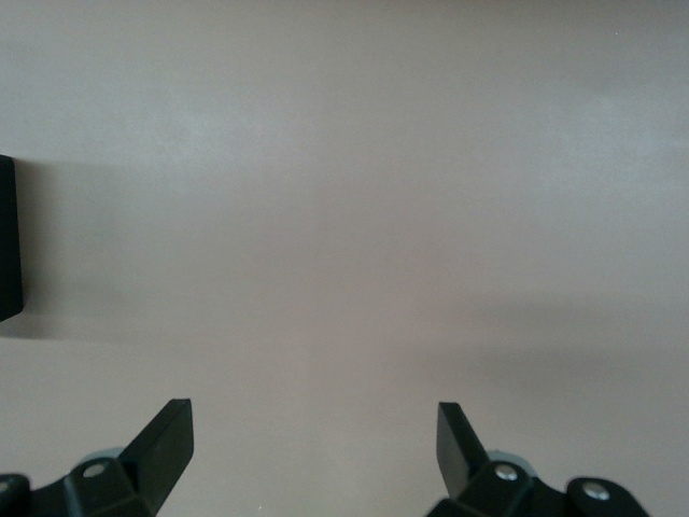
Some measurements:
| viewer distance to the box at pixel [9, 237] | 55.9 cm |
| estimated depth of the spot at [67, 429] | 62.5 cm |
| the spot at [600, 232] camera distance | 54.9 cm |
